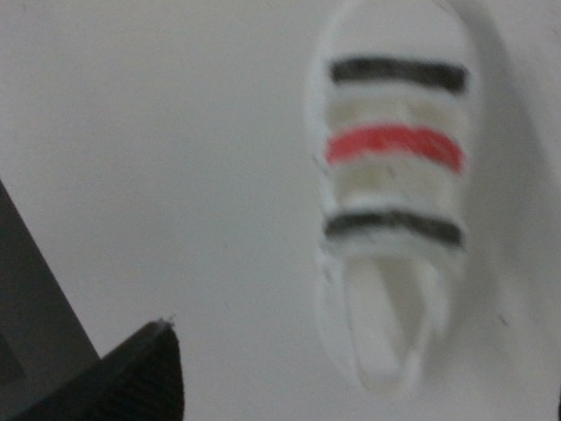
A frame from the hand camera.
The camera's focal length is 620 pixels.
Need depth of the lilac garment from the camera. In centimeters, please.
This photo doesn't show any lilac garment.
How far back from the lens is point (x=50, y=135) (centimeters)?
That's 23.0 cm.
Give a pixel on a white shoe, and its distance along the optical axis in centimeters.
(x=392, y=193), 19.5 cm
